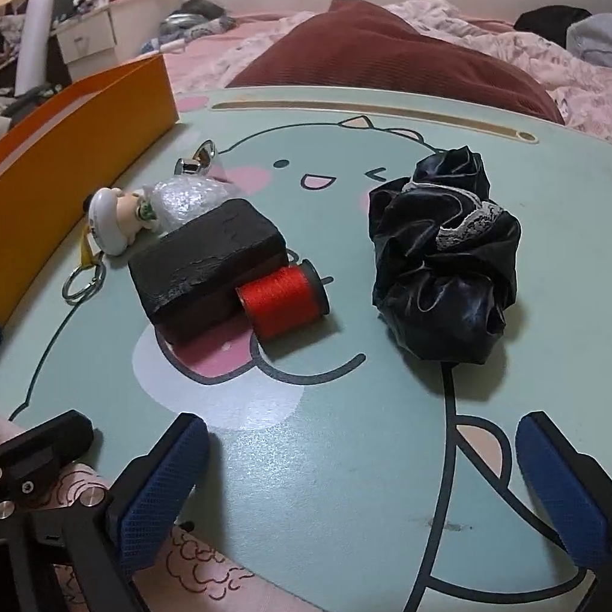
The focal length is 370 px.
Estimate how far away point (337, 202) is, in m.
0.184
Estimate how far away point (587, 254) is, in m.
0.163
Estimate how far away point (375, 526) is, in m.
0.095
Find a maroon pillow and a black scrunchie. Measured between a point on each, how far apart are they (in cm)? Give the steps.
Maroon pillow: pixel (356, 44), depth ≈ 28.7 cm
Black scrunchie: pixel (446, 248), depth ≈ 11.4 cm
Offset across the image ≈ 23.7 cm
Depth offset = 28.7 - 11.4 = 17.3 cm
Straight-line distance = √(offset across the image² + depth offset²) = √(23.7² + 17.3²) = 29.3 cm
